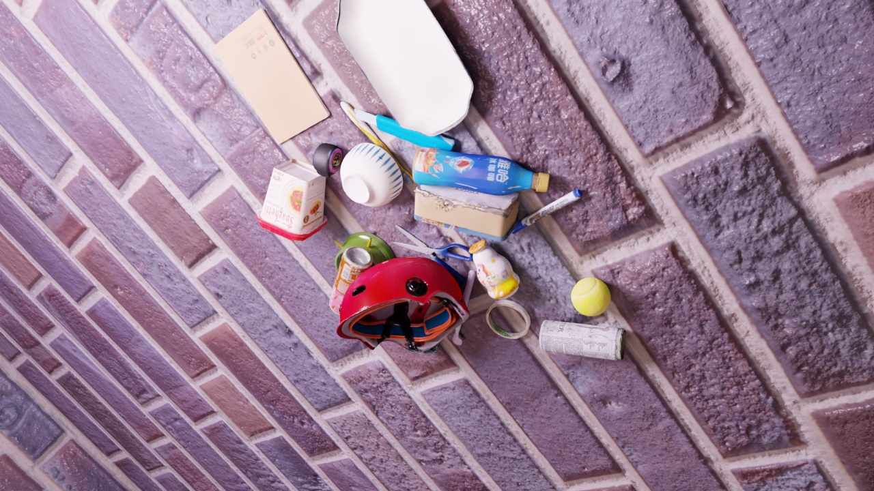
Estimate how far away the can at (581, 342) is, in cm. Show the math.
Edge pixels: (539, 336), (623, 344)
Actual span ~ 15.4 cm
Apparent span = sqrt((623 - 539)**2 + (344 - 336)**2) = 84 px
Focal length ~ 630 px
Distance from the camera = focal length * actual span / apparent span = 630 * 15.4 / 84 = 115.5 cm
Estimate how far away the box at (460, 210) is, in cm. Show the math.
Edge pixels: (414, 209), (516, 218)
Actual span ~ 17.3 cm
Apparent span = sqrt((516 - 414)**2 + (218 - 209)**2) = 102 px
Distance from the camera = focal length * actual span / apparent span = 630 * 17.3 / 102 = 106.9 cm
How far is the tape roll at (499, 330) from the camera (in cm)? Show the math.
Edge pixels: (485, 319), (530, 319)
Actual span ~ 8.6 cm
Apparent span = 530 - 485 = 45 px
Distance from the camera = focal length * actual span / apparent span = 630 * 8.6 / 45 = 120.4 cm
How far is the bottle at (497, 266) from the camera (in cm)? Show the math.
Edge pixels: (475, 243), (510, 296)
Actual span ~ 11.5 cm
Apparent span = sqrt((510 - 475)**2 + (296 - 243)**2) = 64 px
Distance from the camera = focal length * actual span / apparent span = 630 * 11.5 / 64 = 113.2 cm
